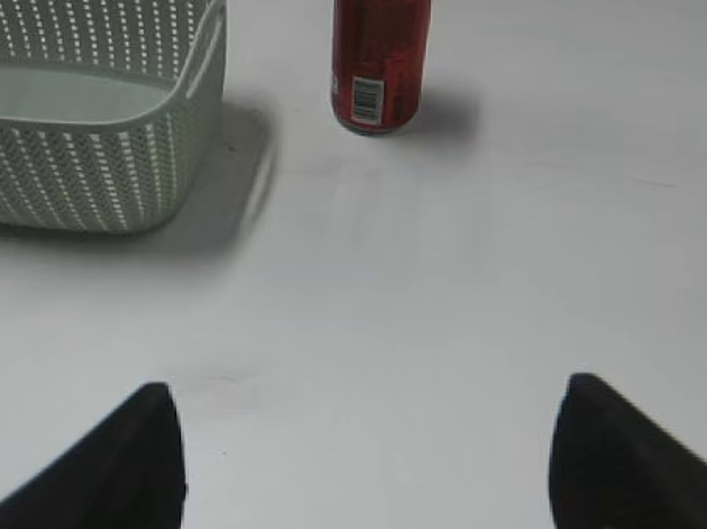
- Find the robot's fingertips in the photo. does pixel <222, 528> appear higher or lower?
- Lower.
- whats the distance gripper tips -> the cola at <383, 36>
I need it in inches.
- 13.0 in.
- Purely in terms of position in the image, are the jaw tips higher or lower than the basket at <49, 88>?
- Lower.
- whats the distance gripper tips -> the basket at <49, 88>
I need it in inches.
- 17.1 in.
